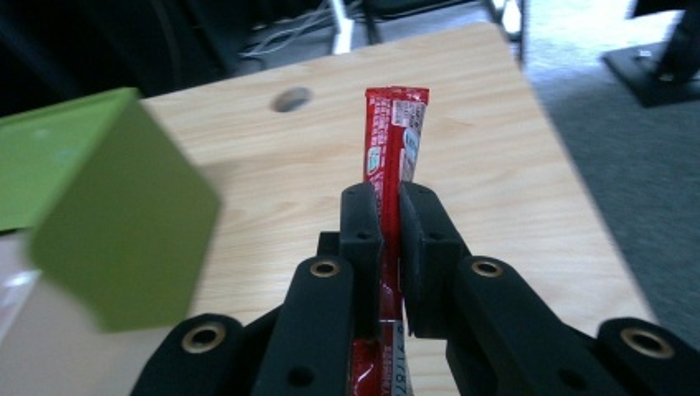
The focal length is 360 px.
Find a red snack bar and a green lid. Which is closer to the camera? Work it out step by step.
Red snack bar: at (392, 155), depth ≈ 10.9 cm
Green lid: at (106, 215), depth ≈ 21.1 cm
Compare the depths: 10.9 < 21.1
Closer to the camera: red snack bar
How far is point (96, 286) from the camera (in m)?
0.196
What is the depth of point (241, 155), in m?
0.384
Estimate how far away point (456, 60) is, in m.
0.392
